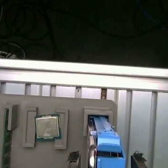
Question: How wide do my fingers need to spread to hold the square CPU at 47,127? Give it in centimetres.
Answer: 3.6 centimetres or so.

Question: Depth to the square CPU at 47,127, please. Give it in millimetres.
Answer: Around 272 millimetres.

